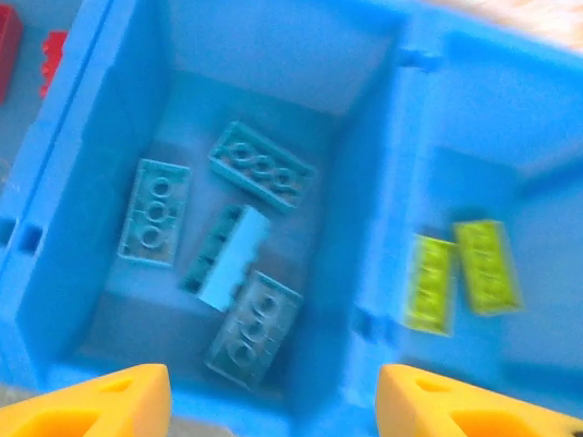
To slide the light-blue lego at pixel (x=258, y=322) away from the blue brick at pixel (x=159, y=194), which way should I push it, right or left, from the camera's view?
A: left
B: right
B: right
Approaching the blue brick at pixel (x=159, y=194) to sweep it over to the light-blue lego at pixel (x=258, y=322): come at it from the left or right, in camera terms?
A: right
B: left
B: left
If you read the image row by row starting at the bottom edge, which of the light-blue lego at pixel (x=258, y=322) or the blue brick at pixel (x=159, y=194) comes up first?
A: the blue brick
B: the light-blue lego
B: the light-blue lego
